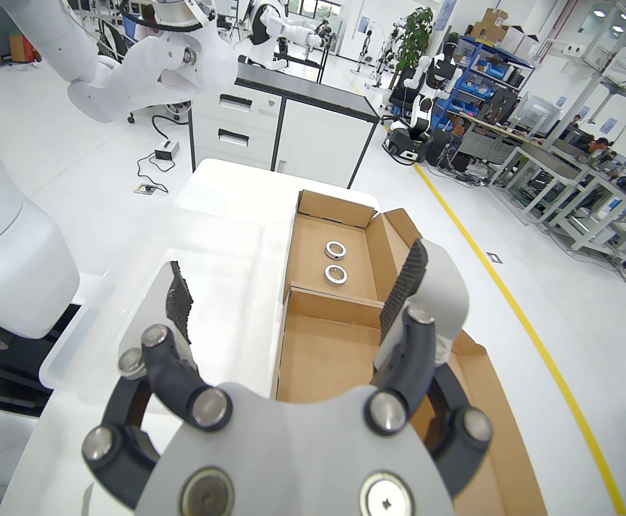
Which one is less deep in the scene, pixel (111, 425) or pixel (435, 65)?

Pixel (111, 425).

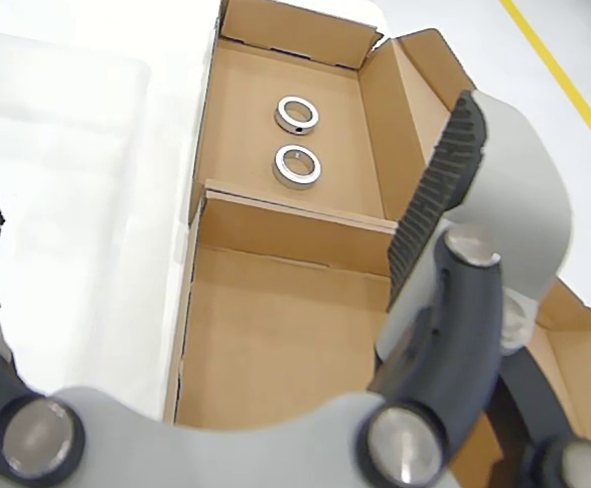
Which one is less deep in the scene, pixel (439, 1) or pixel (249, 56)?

Pixel (249, 56).

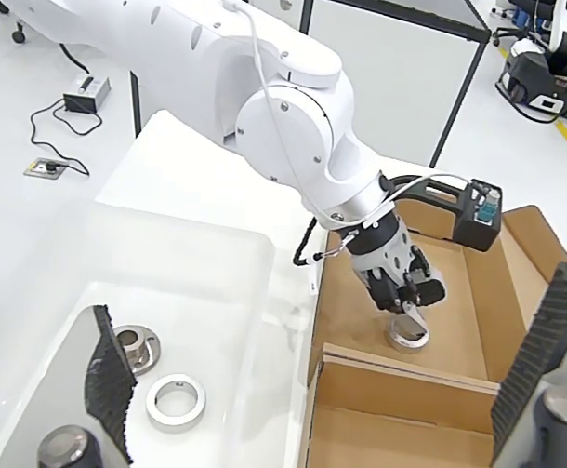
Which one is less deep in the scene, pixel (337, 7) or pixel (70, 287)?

Pixel (70, 287).

